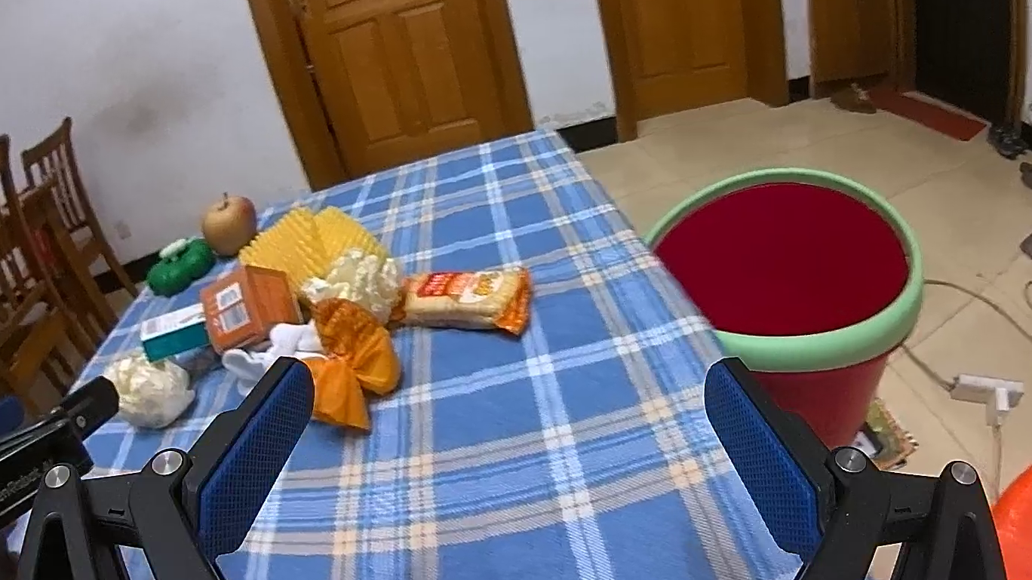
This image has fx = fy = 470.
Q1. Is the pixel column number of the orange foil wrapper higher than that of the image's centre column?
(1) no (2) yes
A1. 1

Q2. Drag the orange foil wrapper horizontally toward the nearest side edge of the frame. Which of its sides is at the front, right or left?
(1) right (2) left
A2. 2

